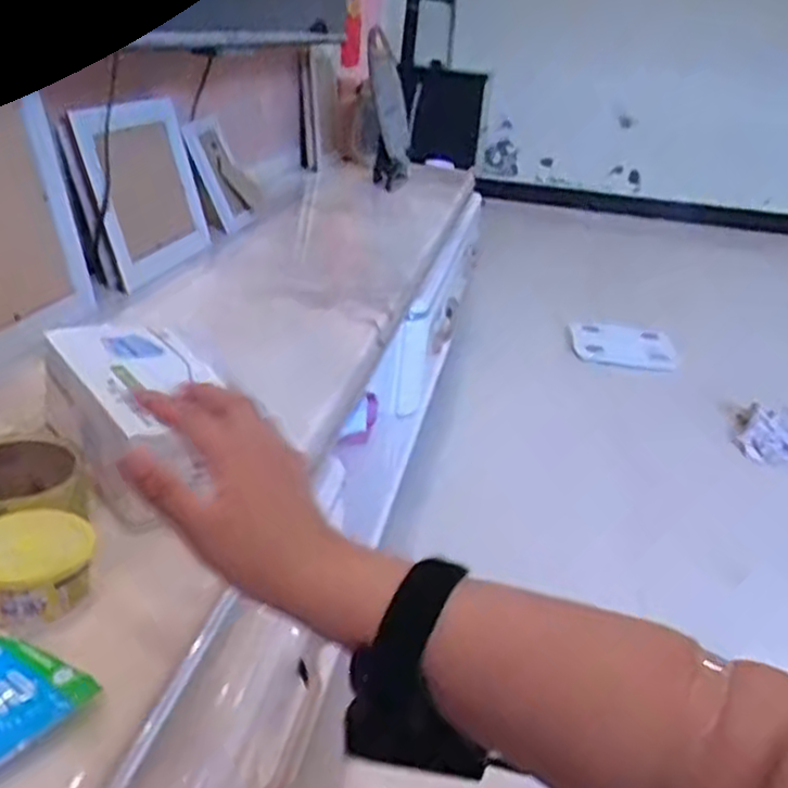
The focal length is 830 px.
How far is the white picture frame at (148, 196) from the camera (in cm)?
101.3
